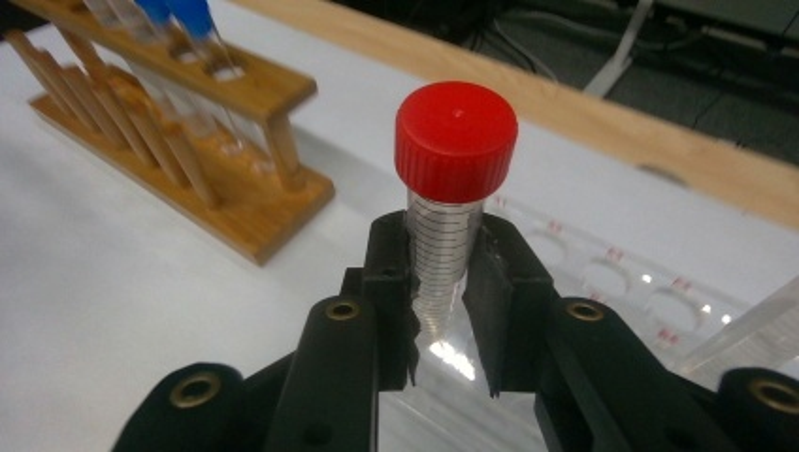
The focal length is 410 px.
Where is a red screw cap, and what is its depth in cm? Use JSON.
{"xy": [456, 117], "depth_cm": 6.3}
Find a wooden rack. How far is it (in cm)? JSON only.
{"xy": [251, 202], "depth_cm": 24.4}
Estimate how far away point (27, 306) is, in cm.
21.7
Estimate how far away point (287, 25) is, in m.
0.447
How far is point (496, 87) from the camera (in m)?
0.381
